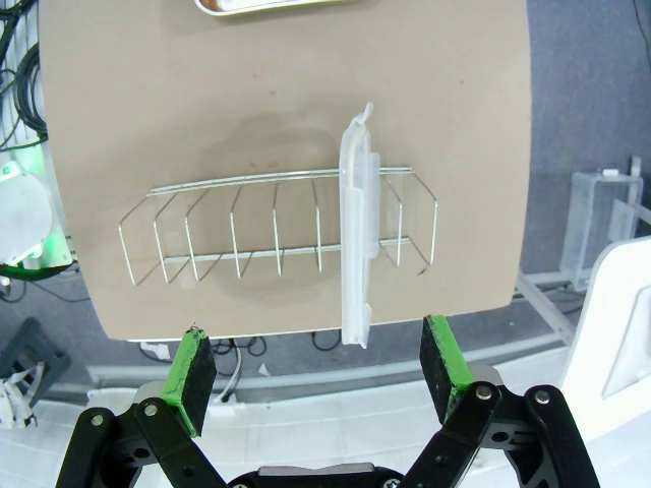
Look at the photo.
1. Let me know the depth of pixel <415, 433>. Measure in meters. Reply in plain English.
Roughly 1.40 m.
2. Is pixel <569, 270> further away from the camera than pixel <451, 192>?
Yes.
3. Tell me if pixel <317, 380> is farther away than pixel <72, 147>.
Yes.
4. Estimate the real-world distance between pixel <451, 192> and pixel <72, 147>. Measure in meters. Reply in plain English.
approx 0.47 m
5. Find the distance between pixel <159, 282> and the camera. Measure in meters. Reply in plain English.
I'd estimate 0.44 m.
